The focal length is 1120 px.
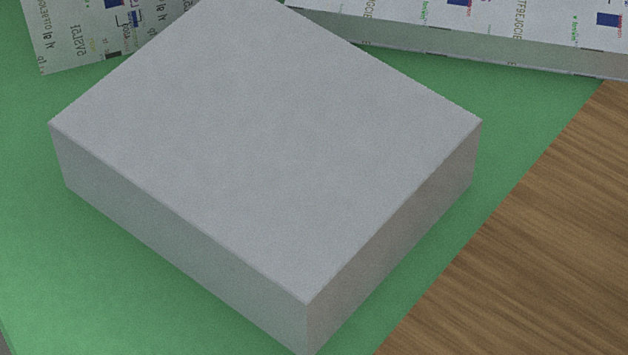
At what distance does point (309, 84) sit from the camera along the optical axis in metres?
0.506

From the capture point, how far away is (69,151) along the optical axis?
49.9cm

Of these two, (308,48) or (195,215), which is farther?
(308,48)

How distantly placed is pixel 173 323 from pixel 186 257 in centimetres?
3.0

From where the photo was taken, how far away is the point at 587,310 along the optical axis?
0.488m

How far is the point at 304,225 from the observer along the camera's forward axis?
459 mm

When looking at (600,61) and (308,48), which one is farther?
(600,61)

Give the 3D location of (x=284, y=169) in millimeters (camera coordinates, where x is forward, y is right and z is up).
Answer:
(477, -13, 3)

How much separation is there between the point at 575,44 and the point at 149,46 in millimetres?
211

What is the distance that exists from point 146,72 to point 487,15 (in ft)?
0.589

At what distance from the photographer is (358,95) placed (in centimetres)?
50.2

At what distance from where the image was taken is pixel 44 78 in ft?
1.887

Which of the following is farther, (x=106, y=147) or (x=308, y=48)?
(x=308, y=48)

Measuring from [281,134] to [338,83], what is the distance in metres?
0.039

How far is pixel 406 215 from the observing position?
18.85 inches

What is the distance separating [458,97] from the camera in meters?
0.567

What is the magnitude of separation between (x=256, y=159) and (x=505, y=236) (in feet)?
0.401

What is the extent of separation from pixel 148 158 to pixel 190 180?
0.074 ft

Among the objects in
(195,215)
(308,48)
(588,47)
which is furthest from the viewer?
(588,47)

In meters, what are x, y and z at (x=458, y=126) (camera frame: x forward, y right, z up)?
(0.491, 0.063, 0.023)

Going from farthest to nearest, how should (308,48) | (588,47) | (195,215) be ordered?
(588,47) → (308,48) → (195,215)

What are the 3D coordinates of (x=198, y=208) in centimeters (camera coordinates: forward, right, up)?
(46.4, -4.8, -1.3)

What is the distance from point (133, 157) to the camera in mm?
481
